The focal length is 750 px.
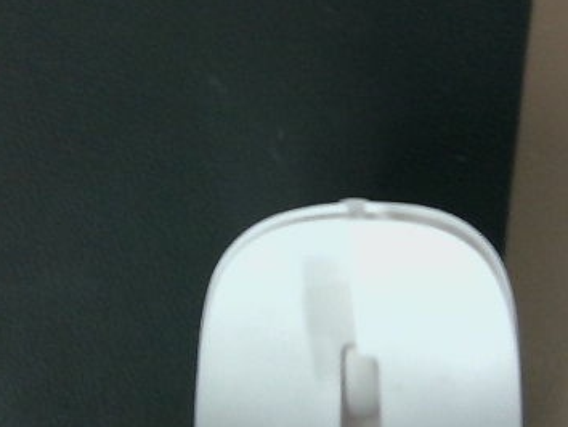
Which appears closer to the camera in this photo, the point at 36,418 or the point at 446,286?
the point at 446,286

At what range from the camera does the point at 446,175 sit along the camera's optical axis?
200 millimetres

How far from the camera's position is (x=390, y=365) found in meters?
0.129

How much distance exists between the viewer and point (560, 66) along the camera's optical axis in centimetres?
19.9

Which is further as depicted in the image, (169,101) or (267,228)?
(169,101)

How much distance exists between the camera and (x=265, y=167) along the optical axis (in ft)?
0.645

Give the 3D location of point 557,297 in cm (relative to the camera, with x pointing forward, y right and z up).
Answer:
(20.5, 7.6, -2.3)

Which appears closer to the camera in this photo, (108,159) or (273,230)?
(273,230)

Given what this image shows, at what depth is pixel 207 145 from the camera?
0.195 meters

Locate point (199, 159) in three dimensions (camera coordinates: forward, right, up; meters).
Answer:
(0.196, -0.022, 0.014)

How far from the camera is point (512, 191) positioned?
0.661ft

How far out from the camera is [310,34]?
0.638ft

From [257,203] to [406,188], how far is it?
1.57 inches

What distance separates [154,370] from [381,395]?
3.48 inches

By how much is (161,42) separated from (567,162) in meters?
0.113

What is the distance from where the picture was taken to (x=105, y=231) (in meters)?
0.197

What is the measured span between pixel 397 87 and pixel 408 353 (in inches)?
3.53

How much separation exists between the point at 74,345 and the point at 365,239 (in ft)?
0.338

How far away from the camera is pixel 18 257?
0.644 ft

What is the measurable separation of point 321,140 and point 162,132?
4.2 centimetres

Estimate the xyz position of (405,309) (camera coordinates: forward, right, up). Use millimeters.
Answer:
(129, 21, -17)
